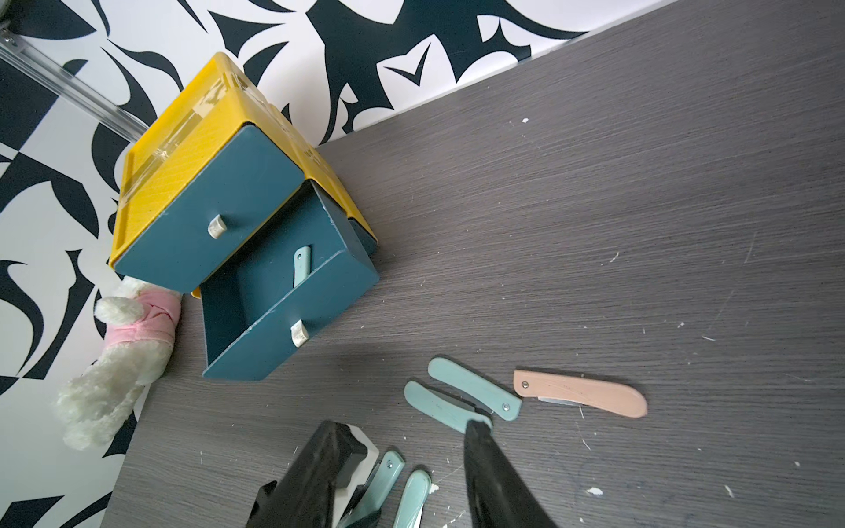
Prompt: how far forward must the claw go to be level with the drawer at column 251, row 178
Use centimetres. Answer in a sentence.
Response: The drawer at column 251, row 178 lies ahead of the gripper tips, along the gripper axis, by 21.9 cm.

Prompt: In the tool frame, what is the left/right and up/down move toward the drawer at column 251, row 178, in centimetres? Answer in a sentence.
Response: To point right at the drawer at column 251, row 178, I need to shift 15.1 cm to the left and 3.2 cm up.

